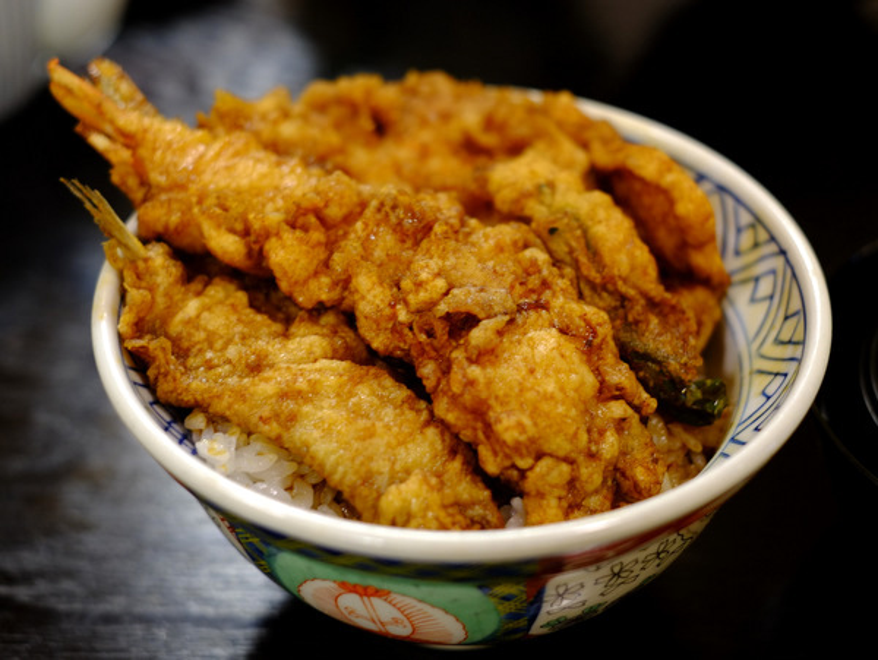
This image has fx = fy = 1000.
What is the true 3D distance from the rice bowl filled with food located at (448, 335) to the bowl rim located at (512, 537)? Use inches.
2.1
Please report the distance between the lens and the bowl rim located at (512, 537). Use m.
0.172
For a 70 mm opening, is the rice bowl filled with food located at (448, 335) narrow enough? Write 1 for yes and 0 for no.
0
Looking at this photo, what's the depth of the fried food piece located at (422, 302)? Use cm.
21.1
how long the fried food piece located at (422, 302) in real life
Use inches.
6.1
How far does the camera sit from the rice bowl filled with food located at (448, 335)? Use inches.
8.3
